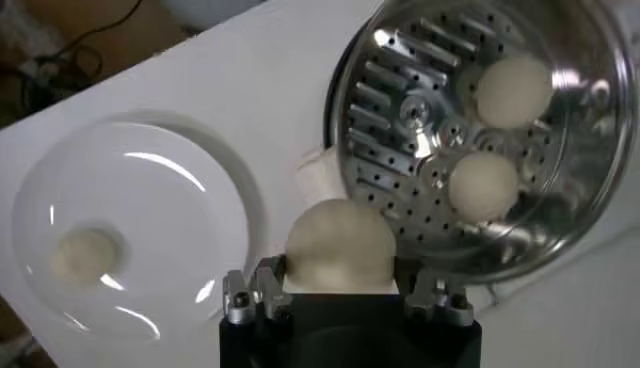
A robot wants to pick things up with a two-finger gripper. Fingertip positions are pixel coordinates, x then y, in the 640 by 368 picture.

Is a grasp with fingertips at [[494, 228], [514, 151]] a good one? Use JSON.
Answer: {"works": false, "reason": "slips"}

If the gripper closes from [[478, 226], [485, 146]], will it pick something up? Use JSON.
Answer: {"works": true}

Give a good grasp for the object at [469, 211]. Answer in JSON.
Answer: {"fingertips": [[466, 224], [491, 146]]}

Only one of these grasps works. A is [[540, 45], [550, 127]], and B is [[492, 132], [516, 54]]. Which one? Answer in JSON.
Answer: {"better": "B", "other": "slips"}

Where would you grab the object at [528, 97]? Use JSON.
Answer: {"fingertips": [[504, 51], [510, 134]]}

